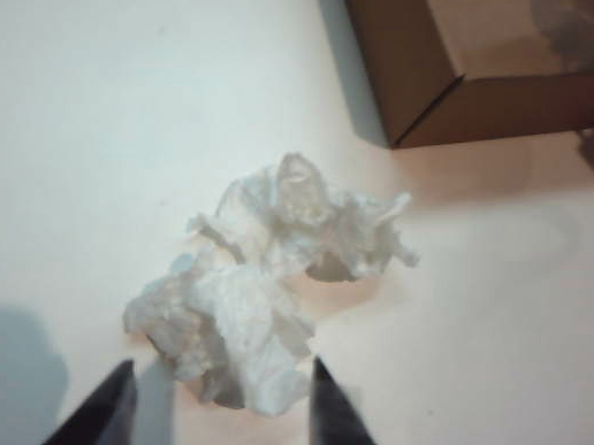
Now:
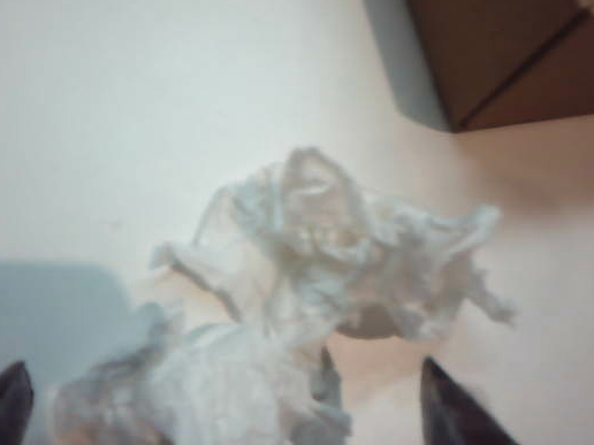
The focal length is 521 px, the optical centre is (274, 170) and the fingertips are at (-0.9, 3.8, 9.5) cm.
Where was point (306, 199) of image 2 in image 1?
[292, 184]
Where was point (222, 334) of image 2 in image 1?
[236, 269]
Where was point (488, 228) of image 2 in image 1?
[402, 205]
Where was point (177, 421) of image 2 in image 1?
[214, 306]
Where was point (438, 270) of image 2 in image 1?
[371, 232]
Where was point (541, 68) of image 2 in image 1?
[440, 109]
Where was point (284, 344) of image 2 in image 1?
[274, 278]
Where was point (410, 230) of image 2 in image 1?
[355, 207]
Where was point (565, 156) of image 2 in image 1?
[463, 168]
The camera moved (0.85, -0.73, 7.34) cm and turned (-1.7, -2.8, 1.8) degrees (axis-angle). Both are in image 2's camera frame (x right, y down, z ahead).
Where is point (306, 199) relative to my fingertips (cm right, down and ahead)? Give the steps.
In image 1: (292, 184)
Lens distortion: small
Without the rotation = (292, 184) rotated by (1.7, 2.8, -1.8) degrees = (318, 168)
Shift in y = 168 - 199 = -31 px
Pixels from centre = 168 - 170 = -2 px
Depth = (focal length * move down - pixels from centre * move ahead) / shift = (521 * (-0.73) - (-2) * 7.34) / (-31) = (-380.33 - (-14.68)) / (-31) = -365.65 / (-31) = 11.8 cm
Right of the camera = (x - centre x) * depth / focal length = (306 - 274) * 11.8 / 521 = 0.7 cm
Down from the camera = (y - centre y) * depth / focal length = (199 - 170) * 11.8 / 521 = 0.7 cm
Offset = (right, down, depth) - fingertips = (0.7, 0.7, 11.8) - (-0.9, 3.8, 9.5) = (1.6, -3.1, 2.3) cm
Would closing now pinch that exact spot? no
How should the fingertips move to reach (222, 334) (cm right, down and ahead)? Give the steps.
In image 1: (236, 269)
Lens distortion: small
Without the rotation = (236, 269) rotated by (1.7, 2.8, -1.8) degrees = (265, 254)
Shift in y = 254 - 334 = -80 px
Pixels from centre = 254 - 170 = 84 px
Depth = (focal length * move down - pixels from centre * move ahead) / shift = (521 * (-0.73) - 84 * 7.34) / (-80) = (-380.33 - 616.56) / (-80) = -996.89 / (-80) = 12.5 cm
Right of the camera = (x - centre x) * depth / focal length = (222 - 274) * 12.5 / 521 = -1.2 cm
Down from the camera = (y - centre y) * depth / focal length = (334 - 170) * 12.5 / 521 = 3.9 cm
Offset = (right, down, depth) - fingertips = (-1.2, 3.9, 12.5) - (-0.9, 3.8, 9.5) = (-0.3, 0.1, 3.0) cm
Would closing now pinch that exact spot? no
